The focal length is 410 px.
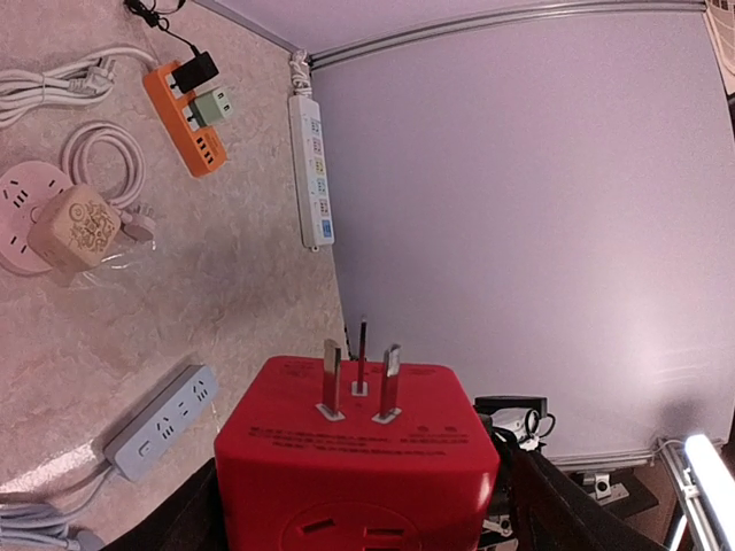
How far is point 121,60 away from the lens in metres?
0.38

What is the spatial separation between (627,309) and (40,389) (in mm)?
969

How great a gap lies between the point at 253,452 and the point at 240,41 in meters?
0.72

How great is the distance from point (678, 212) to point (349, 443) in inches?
35.27

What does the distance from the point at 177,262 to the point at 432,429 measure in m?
0.47

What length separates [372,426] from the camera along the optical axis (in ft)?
0.26

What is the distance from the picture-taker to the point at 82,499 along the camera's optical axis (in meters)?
0.29

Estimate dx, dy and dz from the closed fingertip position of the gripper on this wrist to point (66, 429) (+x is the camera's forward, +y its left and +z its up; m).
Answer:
(0.203, 0.295, -0.098)

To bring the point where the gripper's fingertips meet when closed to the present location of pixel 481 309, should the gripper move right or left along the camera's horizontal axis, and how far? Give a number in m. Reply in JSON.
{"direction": "right", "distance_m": 0.244}

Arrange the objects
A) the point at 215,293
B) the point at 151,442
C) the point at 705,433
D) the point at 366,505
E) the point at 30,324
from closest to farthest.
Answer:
the point at 366,505 → the point at 30,324 → the point at 151,442 → the point at 215,293 → the point at 705,433

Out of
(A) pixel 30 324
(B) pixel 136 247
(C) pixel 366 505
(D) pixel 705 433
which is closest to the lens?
(C) pixel 366 505

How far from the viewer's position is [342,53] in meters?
0.86

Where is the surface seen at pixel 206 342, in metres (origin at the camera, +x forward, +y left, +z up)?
(0.504, 0.216, -0.088)

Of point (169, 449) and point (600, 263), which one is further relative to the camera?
point (600, 263)

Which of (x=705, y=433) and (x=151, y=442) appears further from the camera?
(x=705, y=433)

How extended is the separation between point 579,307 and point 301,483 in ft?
2.77

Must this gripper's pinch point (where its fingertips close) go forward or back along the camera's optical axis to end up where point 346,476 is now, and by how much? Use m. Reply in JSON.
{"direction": "back", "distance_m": 0.027}

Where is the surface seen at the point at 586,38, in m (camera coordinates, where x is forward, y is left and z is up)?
(0.680, -0.467, 0.511)

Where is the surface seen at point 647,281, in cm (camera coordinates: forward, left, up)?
(71.6, -58.5, -1.1)

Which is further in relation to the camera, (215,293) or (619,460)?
(619,460)

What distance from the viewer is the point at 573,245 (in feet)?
2.52

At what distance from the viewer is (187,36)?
484 millimetres

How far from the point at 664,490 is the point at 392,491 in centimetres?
111.8

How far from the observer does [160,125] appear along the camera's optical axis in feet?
1.47

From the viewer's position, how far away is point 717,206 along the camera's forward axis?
2.064 ft

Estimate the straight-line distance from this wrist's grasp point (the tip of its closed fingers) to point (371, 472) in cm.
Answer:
3.2

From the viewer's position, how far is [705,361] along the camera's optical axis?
677mm
